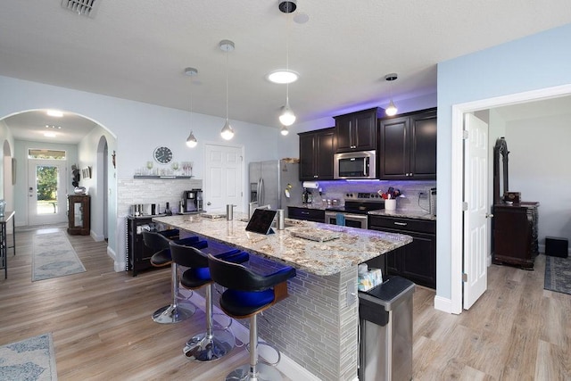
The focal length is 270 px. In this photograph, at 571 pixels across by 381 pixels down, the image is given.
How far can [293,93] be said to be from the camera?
3955 millimetres

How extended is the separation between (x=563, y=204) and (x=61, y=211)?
511 inches

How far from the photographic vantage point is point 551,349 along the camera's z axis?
2221 millimetres

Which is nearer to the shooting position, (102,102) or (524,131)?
(102,102)

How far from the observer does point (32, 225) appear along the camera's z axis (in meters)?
8.31

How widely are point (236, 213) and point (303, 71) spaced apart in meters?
1.92

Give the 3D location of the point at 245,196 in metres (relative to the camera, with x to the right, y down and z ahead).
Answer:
(-0.87, 0.14, 5.98)

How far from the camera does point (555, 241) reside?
15.9 ft

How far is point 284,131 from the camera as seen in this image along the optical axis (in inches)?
138

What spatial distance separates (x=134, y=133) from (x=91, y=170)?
11.3ft

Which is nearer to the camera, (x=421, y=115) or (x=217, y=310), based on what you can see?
(x=217, y=310)

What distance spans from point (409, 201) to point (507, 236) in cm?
164

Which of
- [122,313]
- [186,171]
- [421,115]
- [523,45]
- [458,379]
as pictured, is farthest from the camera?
[186,171]

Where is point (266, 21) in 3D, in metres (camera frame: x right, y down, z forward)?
(-0.15, -1.35, 2.20)

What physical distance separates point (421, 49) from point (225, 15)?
73.1 inches

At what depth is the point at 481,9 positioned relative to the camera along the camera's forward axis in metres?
2.04

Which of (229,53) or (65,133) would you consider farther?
(65,133)

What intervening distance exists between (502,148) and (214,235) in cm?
515

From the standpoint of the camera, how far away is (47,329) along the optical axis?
2602 mm

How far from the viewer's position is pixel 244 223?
9.11 feet

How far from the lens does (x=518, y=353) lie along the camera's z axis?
218 centimetres

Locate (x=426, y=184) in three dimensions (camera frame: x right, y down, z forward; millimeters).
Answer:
(2134, -94, 4145)

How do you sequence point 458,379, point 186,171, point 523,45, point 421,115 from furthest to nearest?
point 186,171 > point 421,115 > point 523,45 > point 458,379
